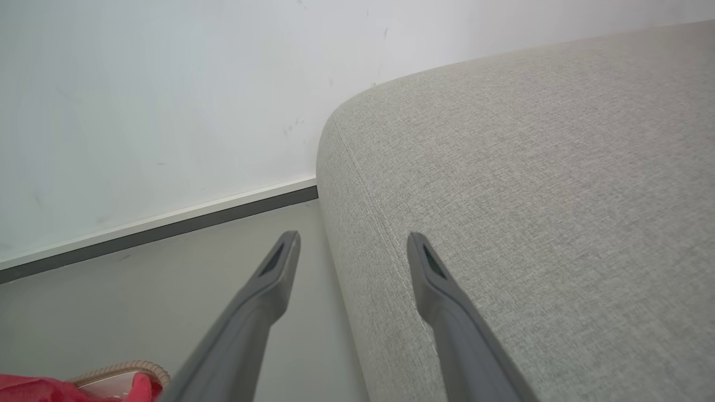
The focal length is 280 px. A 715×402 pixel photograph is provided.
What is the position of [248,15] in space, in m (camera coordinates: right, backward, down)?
(-0.180, -0.441, -0.344)

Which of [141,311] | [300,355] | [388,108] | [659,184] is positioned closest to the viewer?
[659,184]

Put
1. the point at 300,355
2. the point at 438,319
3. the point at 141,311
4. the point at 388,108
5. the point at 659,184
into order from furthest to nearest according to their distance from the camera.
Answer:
the point at 141,311, the point at 300,355, the point at 388,108, the point at 659,184, the point at 438,319

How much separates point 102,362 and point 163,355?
0.390 feet

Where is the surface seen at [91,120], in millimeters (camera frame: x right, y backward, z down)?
(-485, -478, -188)

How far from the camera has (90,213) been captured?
59.3 centimetres

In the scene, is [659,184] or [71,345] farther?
[71,345]

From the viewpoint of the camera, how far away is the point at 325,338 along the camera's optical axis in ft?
1.540

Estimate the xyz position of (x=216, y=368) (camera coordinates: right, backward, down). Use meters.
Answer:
(-0.030, -0.058, 0.031)

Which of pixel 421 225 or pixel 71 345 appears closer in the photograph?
pixel 421 225

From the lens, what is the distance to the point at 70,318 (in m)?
0.544

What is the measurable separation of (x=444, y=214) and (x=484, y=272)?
0.150ft

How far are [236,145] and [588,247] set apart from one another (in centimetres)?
61.0

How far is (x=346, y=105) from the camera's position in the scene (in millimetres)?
338

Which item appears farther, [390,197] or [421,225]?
[390,197]

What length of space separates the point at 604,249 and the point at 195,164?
0.670 metres

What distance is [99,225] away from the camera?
61.8 cm

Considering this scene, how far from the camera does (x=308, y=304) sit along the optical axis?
20.44 inches

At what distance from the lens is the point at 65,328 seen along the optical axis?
1.728 feet

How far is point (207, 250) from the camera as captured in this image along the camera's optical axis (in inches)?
25.30

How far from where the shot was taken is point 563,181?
15.8 cm

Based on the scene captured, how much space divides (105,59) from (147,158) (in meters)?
0.186

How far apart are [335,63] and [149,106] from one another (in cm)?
35.4
